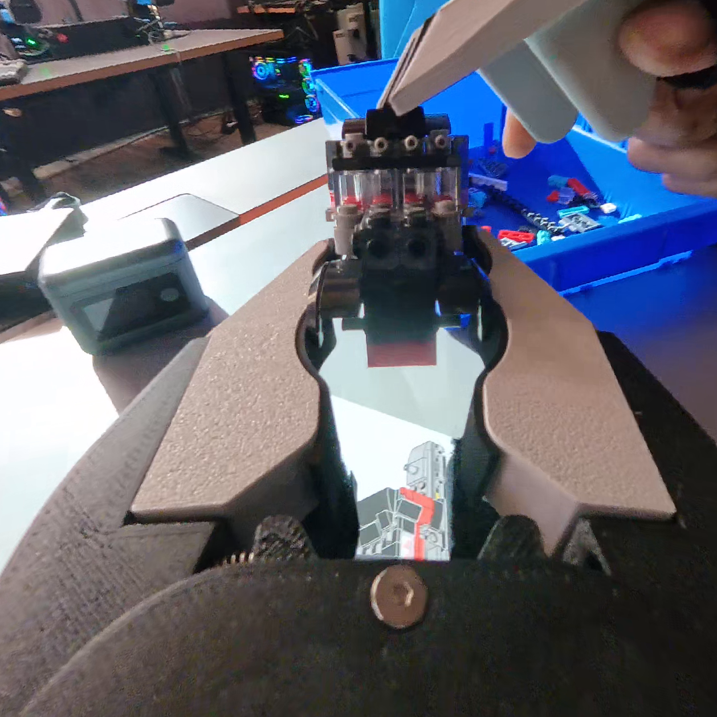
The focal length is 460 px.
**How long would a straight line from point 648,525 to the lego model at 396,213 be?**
Around 7.6 centimeters.

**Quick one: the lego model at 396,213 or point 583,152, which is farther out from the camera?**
Point 583,152.

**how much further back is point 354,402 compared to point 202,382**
Around 16.0 centimeters.

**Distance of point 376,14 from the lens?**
Around 381.4 centimeters.

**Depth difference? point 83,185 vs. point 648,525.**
Around 275.1 centimeters.

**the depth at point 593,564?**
Around 6.0 centimeters.

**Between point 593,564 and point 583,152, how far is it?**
Around 39.2 centimeters.

